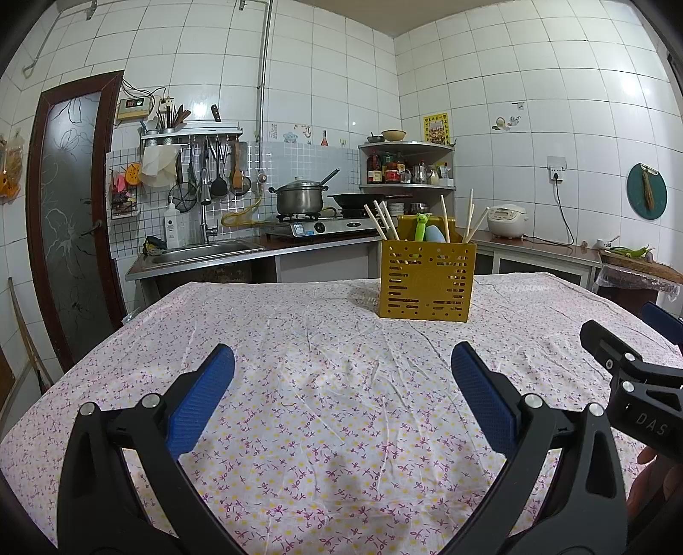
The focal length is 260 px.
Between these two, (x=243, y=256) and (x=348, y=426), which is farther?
(x=243, y=256)

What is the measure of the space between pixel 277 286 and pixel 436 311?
0.347 m

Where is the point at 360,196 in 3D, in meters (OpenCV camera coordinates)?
(0.110, -0.432, 1.466)

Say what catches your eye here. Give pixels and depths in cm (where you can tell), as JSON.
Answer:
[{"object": "green frog-topped utensil", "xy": [421, 226], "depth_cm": 43.6}, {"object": "pot", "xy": [299, 199], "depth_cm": 125.6}, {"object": "yellow slotted utensil holder", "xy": [427, 284], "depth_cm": 40.1}, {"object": "sink", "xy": [201, 252]}, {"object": "floral tablecloth", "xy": [325, 384], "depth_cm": 26.2}, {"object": "dark door", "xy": [68, 214]}]

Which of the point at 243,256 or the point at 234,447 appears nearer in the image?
the point at 234,447

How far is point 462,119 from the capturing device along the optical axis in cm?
163.2

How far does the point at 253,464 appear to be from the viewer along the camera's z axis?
0.155m

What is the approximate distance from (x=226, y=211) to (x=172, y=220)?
32.1 cm

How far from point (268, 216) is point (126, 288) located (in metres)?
0.980

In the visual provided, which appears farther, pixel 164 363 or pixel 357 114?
pixel 357 114

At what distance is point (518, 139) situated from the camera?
1332mm

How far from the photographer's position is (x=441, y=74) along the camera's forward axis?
1.624m

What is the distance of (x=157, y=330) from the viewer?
344 millimetres

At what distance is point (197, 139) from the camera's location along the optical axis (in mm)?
1141

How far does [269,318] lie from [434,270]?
0.273 m

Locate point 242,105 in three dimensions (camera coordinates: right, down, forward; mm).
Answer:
(-602, -1017, 1298)

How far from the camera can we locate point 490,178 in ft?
5.210

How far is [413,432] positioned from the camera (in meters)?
0.193
